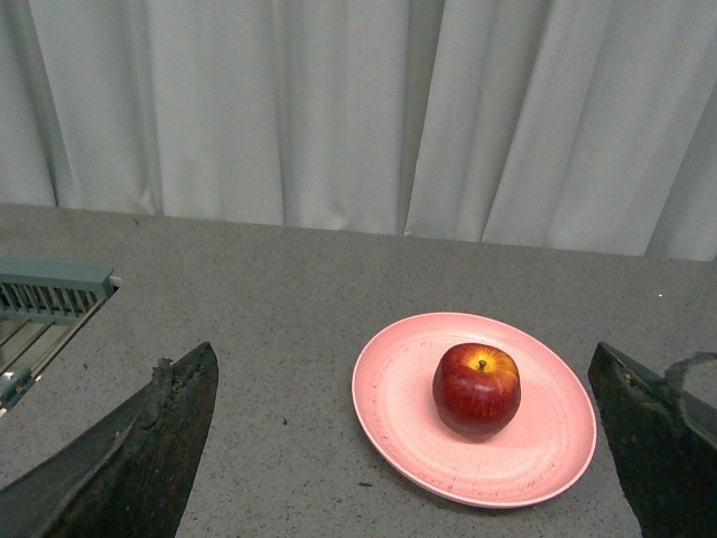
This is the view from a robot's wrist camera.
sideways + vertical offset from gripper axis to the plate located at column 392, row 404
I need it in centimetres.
Right 2.4 centimetres; down 25.9 centimetres

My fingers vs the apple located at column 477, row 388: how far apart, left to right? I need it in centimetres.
Right 9.0 centimetres

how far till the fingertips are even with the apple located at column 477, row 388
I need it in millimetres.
Approximately 196 millimetres

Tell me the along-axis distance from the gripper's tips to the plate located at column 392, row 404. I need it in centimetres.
Approximately 23.6 centimetres

